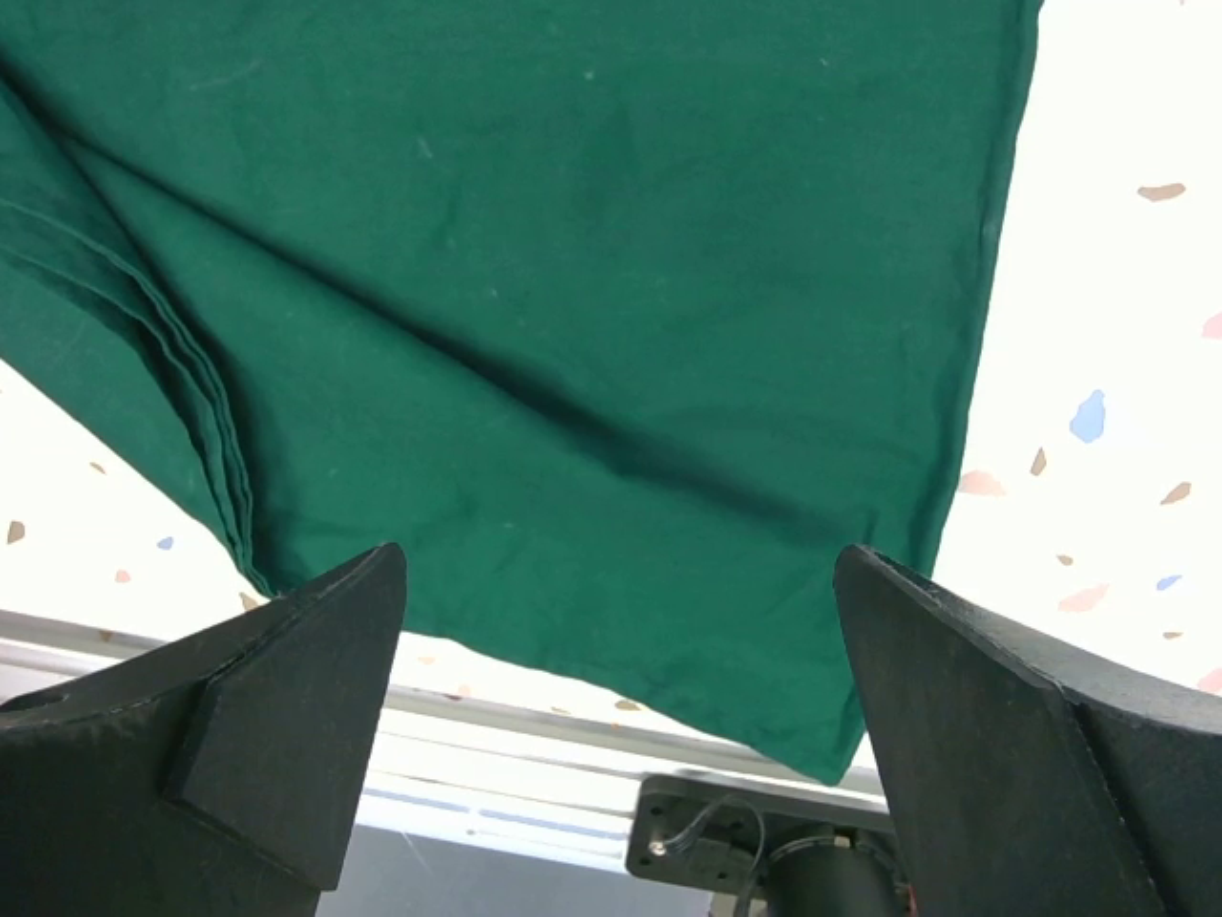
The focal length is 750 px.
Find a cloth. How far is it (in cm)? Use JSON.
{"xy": [583, 300], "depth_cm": 26.7}
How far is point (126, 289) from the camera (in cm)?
27.5
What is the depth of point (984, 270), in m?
0.249
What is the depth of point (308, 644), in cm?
10.4
